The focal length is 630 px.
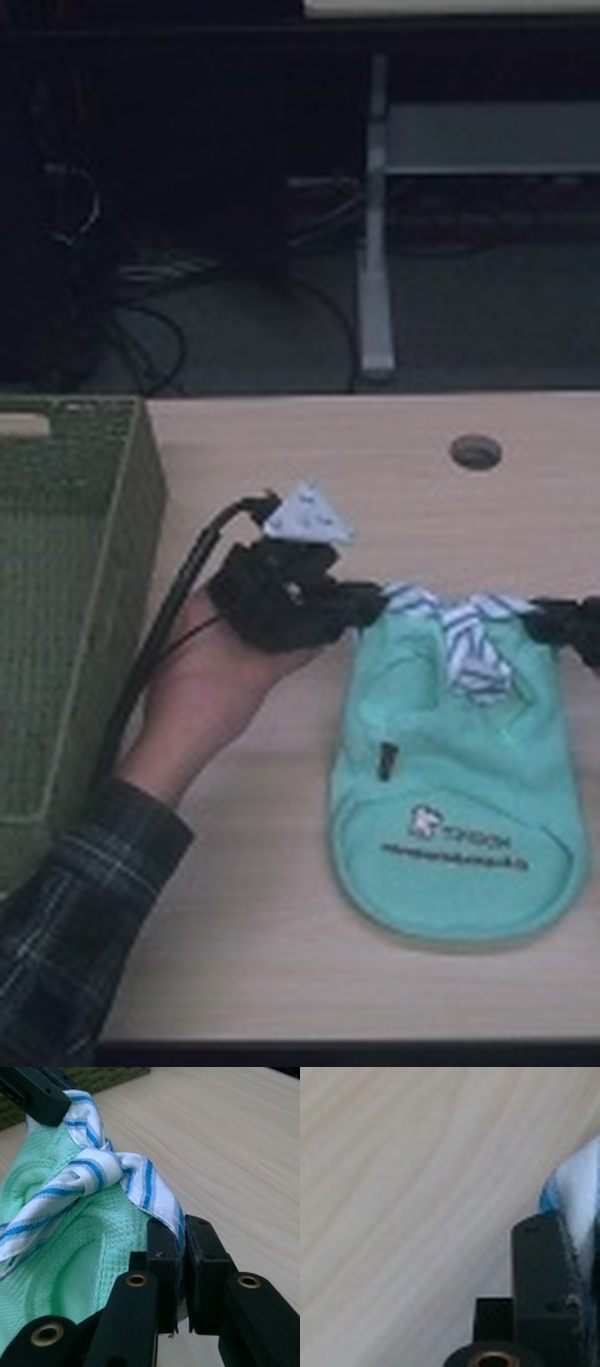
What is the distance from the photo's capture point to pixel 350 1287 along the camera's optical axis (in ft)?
0.732

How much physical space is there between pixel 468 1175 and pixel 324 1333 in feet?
0.267

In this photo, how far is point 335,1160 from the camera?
0.256 metres

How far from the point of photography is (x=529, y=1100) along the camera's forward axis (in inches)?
10.59

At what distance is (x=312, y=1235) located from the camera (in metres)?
0.236

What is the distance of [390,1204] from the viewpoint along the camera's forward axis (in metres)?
0.242

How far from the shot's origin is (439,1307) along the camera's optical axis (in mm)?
216

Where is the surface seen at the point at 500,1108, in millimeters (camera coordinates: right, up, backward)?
(22, 46, -267)

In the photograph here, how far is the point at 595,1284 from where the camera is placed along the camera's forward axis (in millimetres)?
95

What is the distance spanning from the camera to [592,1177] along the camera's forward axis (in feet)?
0.327

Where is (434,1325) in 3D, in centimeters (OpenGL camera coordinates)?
(-0.5, -3.6, -21.3)

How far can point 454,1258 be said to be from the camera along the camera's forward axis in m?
0.227

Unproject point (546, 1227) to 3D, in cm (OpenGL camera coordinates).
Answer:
(1.5, -0.2, -9.6)
